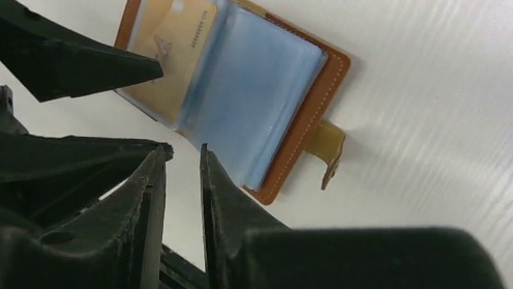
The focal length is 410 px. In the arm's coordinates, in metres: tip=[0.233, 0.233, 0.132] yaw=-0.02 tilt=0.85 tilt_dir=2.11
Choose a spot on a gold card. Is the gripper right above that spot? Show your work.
Gold card: at (174, 26)
Where the gripper would land: (278, 112)
Gap right in the image: about -0.074 m
Gap up in the image: about 0.050 m
Image right, in the arm's axes = (cos(yaw), sin(yaw)) = (cos(-0.02), sin(-0.02)) = (1.000, -0.020)
Image up, in the arm's axes = (-sin(yaw), cos(yaw)) = (0.020, 1.000)
Move = gap right * image right + gap up * image up = -0.074 * (1.000, -0.020) + 0.050 * (0.020, 1.000) = (-0.073, 0.051) m
Goal = tip + move = (0.233, 0.233) + (-0.073, 0.051) = (0.160, 0.284) m
Distance to move = sqrt((-0.073)^2 + 0.051^2) = 0.089 m
Lined up (within 0.02 m)? 0.089 >= 0.02, so no
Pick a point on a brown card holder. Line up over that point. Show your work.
Brown card holder: at (312, 135)
Where the gripper would land: (278, 112)
Gap right in the image: about 0.017 m
Gap up in the image: about -0.014 m
Image right, in the arm's axes = (cos(yaw), sin(yaw)) = (cos(-0.02), sin(-0.02)) = (1.000, -0.020)
Image up, in the arm's axes = (-sin(yaw), cos(yaw)) = (0.020, 1.000)
Move = gap right * image right + gap up * image up = 0.017 * (1.000, -0.020) + (-0.014) * (0.020, 1.000) = (0.017, -0.014) m
Goal = tip + move = (0.233, 0.233) + (0.017, -0.014) = (0.250, 0.219) m
Distance to move = sqrt(0.017^2 + (-0.014)^2) = 0.022 m
Lined up before the move (within 0.02 m)? 0.022 >= 0.02, so no
